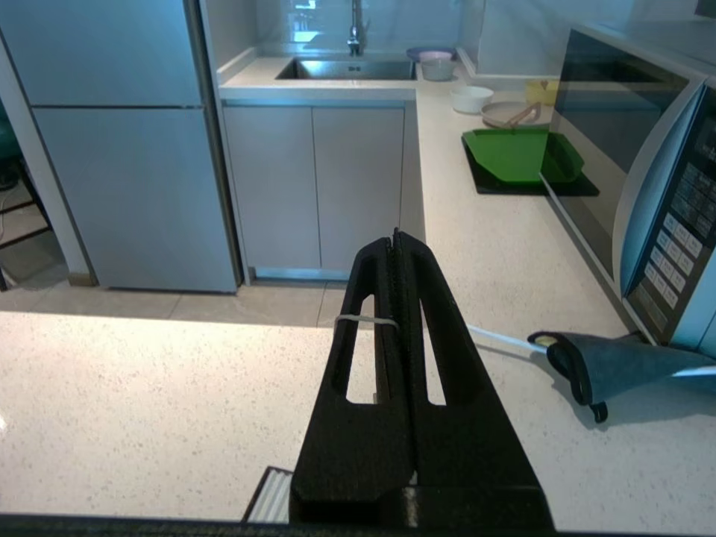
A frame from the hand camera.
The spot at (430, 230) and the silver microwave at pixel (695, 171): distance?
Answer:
1.2 ft.
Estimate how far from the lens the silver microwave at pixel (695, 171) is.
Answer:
1.4 ft.
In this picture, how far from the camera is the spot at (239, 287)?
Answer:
6.0 ft.
